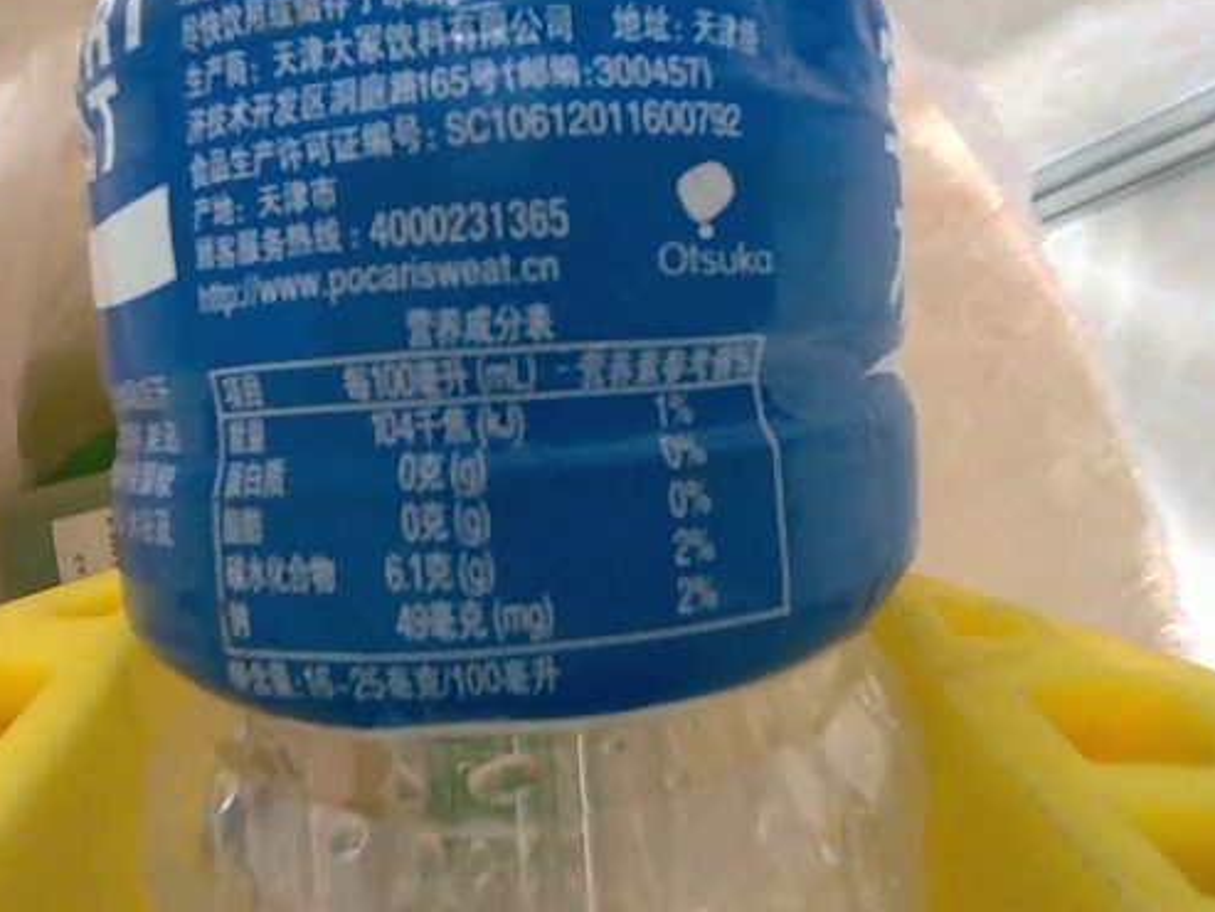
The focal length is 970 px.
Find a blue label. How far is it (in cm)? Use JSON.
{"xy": [494, 171], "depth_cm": 6.1}
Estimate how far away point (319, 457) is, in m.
0.062
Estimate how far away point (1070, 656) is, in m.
0.073
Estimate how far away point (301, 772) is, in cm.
6.6
